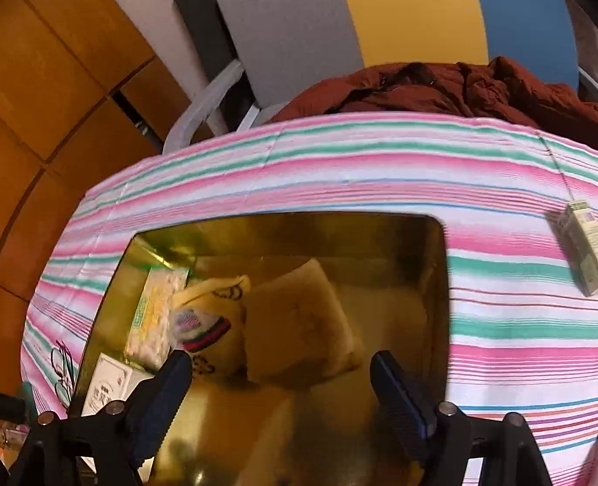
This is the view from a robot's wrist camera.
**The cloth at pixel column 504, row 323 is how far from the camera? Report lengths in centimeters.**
13.4 centimeters from the camera.

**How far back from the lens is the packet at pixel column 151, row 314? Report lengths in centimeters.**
About 20.9 centimeters from the camera.

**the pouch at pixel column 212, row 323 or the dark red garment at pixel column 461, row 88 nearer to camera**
The pouch is in front.

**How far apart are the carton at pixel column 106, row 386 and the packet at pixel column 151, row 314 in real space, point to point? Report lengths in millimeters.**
Around 80 millimeters.

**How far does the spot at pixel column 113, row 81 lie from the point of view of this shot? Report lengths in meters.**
0.724 meters or so.

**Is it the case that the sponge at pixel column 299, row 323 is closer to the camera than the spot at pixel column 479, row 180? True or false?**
True

